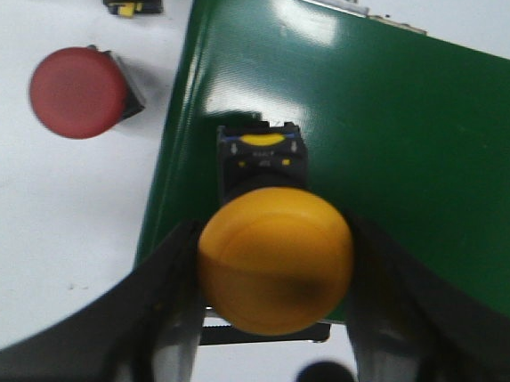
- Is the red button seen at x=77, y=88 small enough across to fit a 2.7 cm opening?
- No.
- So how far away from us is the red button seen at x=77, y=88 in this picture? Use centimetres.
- About 18.6 cm.
